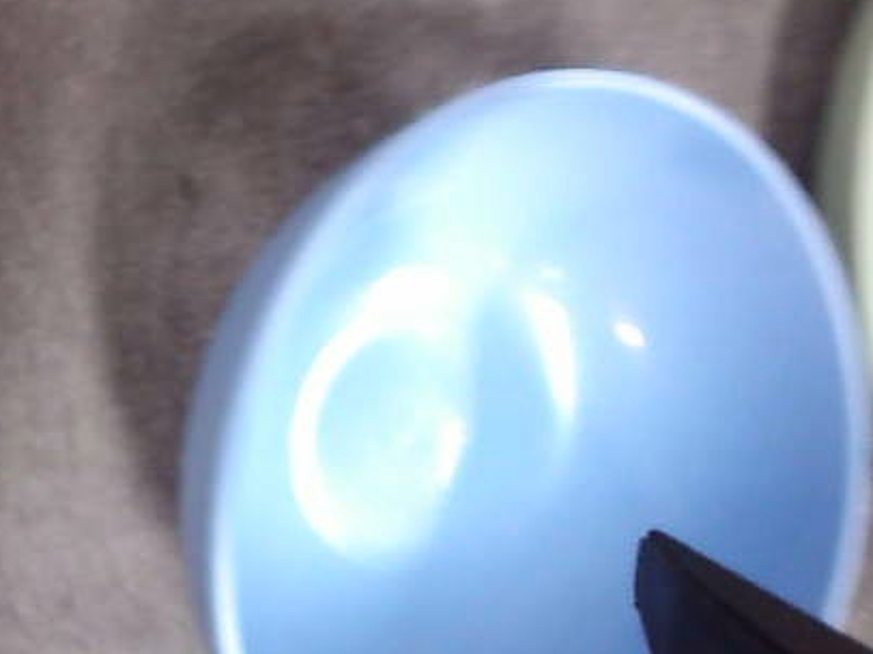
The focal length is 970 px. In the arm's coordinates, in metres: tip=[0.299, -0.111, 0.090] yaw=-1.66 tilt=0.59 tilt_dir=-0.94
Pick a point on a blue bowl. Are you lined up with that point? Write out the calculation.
Blue bowl: at (551, 334)
Spot straight below the gripper: (143, 497)
Error right in the image ≈ 0.086 m
Error up in the image ≈ 0.030 m
Image right, in the arm's axes = (cos(yaw), sin(yaw)) = (cos(-1.66), sin(-1.66)) = (-0.089, -0.996)
Image up, in the arm's axes = (-sin(yaw), cos(yaw)) = (0.996, -0.089)
Move = error right × image right + error up × image up = 0.086 × (-0.089, -0.996) + 0.030 × (0.996, -0.089) = (0.022, -0.088) m
Goal = tip + move = (0.299, -0.111) + (0.022, -0.088) = (0.321, -0.199) m
Distance to move = √(0.022² + (-0.088)²) = 0.091 m
Lined up (within 0.02 m)? 0.091 ≥ 0.02, so no
